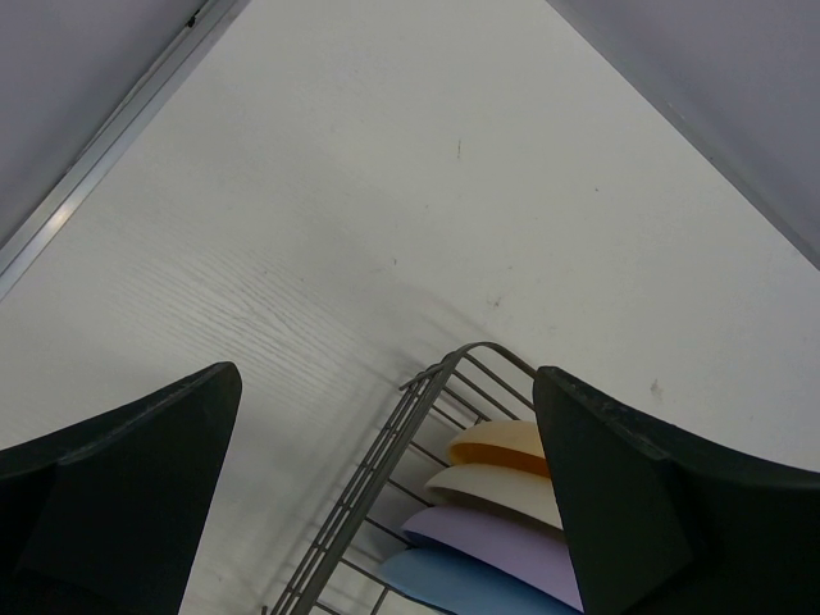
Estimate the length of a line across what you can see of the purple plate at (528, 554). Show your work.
Physical span ≈ 2.2 cm
Opposite edges: (493, 566), (511, 522)
Span in the image = √((511 − 493)² + (566 − 522)²) = 48 px
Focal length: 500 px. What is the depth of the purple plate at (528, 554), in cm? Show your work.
Distance = focal length × physical span / span in the image = 500 × 2.2 / 48 = 22.9 cm
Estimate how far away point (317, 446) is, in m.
0.350
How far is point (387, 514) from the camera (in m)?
0.359
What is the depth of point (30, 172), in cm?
31.5
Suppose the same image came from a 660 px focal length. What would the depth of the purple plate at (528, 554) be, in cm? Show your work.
Distance = focal length × physical span / span in the image = 660 × 2.2 / 48 = 30.3 cm
